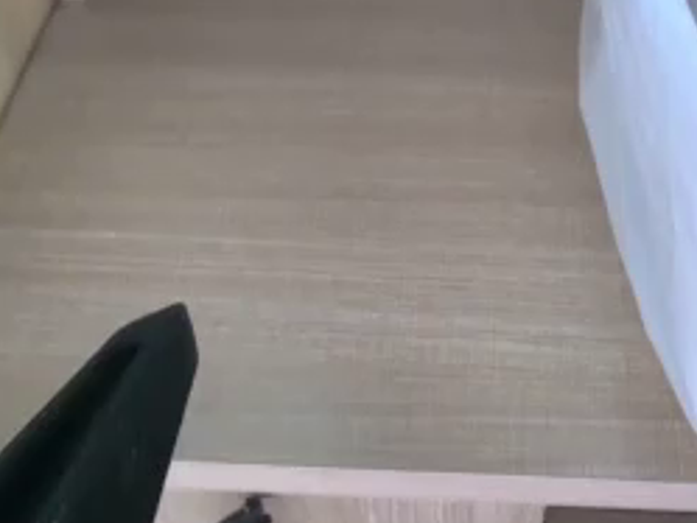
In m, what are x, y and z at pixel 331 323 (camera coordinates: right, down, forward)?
(-0.007, 0.031, 0.449)

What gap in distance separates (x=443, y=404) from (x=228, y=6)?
1.057 ft

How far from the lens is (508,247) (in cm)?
47.1

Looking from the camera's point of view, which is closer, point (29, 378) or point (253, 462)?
point (253, 462)

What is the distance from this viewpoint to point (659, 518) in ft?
1.487

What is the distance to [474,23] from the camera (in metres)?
0.590

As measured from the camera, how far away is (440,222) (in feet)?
1.594

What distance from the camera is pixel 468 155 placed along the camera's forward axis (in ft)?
1.696

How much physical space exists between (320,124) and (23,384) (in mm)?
214

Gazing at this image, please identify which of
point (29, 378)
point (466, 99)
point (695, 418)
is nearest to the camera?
point (695, 418)

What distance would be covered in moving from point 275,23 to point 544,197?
21.4 centimetres

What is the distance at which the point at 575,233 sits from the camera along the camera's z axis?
47.3 centimetres

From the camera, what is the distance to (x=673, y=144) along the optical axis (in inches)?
14.96

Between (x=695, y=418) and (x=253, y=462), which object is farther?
(x=253, y=462)

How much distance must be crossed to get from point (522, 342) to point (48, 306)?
0.230 m

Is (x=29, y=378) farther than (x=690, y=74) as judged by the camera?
Yes

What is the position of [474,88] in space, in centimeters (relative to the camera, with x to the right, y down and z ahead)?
(7.6, -10.1, 55.1)

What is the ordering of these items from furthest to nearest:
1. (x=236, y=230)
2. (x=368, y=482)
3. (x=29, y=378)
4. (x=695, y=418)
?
(x=236, y=230), (x=29, y=378), (x=368, y=482), (x=695, y=418)

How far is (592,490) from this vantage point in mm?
386

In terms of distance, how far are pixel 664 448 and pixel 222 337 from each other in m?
0.212

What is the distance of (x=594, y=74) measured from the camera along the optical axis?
19.82 inches

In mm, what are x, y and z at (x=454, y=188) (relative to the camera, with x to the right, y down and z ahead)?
(59, -38, 500)

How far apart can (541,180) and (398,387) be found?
15.3 centimetres
